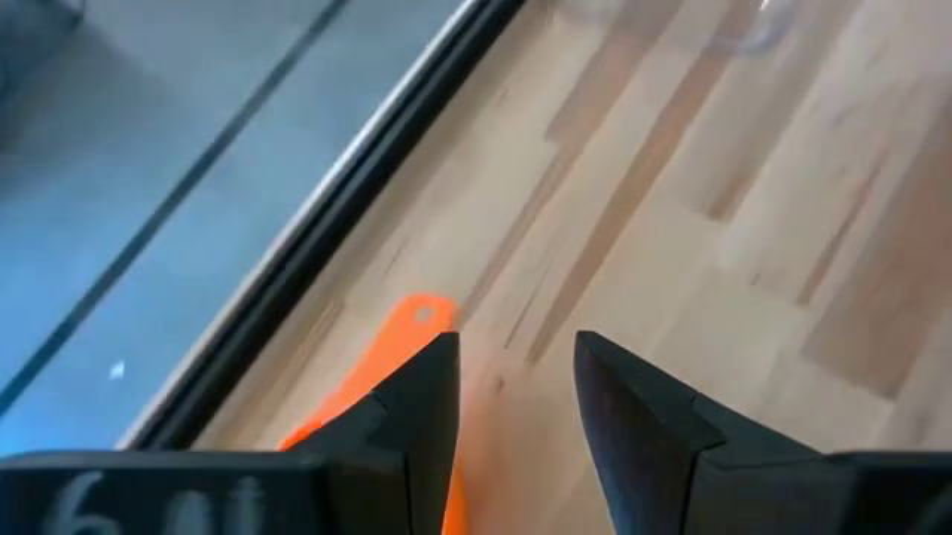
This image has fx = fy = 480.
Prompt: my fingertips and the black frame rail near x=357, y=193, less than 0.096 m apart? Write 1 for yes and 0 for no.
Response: 0

